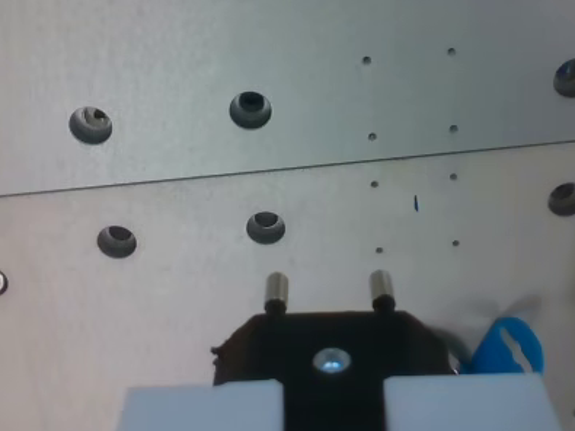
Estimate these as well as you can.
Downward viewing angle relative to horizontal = 58 deg
